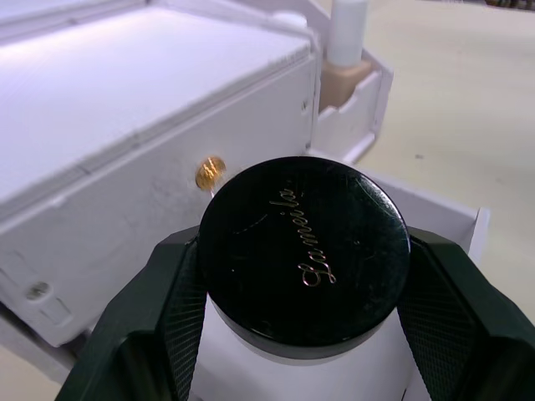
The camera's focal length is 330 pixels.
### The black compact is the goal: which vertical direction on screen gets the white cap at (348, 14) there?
Down

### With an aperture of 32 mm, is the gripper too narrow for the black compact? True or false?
True

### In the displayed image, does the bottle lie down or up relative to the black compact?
Up

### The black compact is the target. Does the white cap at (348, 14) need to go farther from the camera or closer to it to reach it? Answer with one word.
Closer

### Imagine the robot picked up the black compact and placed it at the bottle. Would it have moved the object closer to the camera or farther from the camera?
Farther

